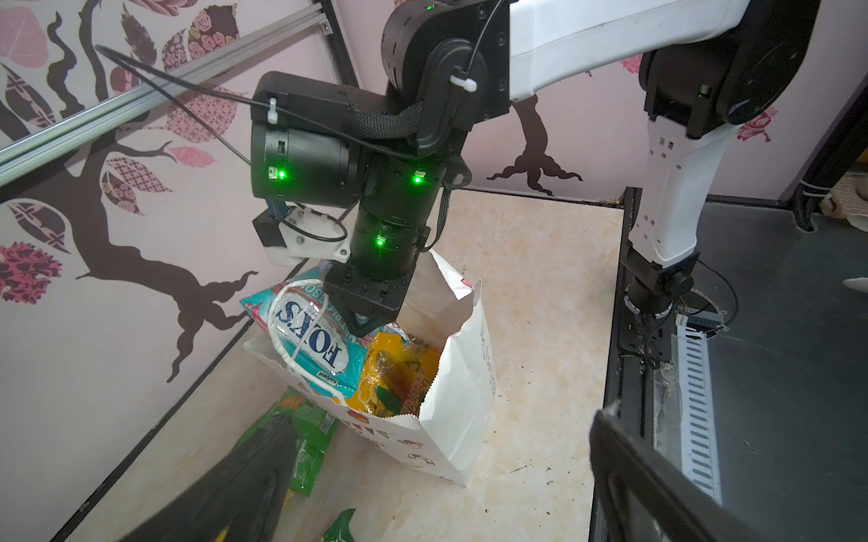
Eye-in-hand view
Getting the TCP in line with the white paper bag at [435, 443] takes 0.0 centimetres to the left and 16.1 centimetres down.
In the gripper's forward direction, the gap from the tips to the white paper bag at [435, 443] measures 10.4 centimetres.
